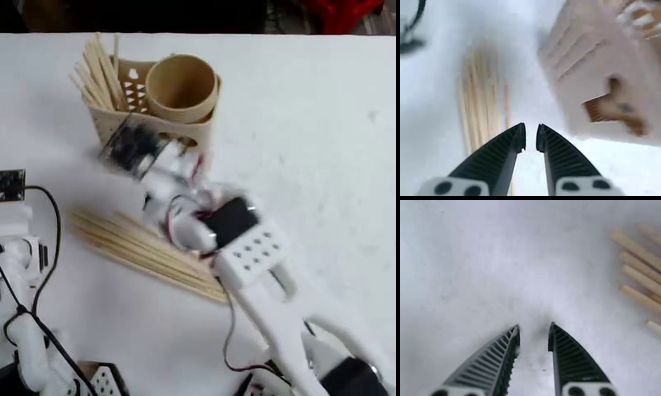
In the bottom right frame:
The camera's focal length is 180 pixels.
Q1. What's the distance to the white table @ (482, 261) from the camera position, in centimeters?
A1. Relative to the camera, the white table @ (482, 261) sits at a depth of 15 cm.

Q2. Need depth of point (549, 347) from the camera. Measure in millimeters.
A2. Along the camera's viewing axis, point (549, 347) is 131 mm out.

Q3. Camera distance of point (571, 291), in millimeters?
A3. From the lens, point (571, 291) is about 138 mm away.

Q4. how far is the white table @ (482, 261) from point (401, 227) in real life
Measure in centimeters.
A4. The distance separating point (401, 227) and the white table @ (482, 261) is roughly 8 cm.

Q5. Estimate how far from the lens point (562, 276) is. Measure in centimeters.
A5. The depth of point (562, 276) is 14 cm.

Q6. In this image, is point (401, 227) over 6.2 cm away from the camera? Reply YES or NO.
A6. YES.

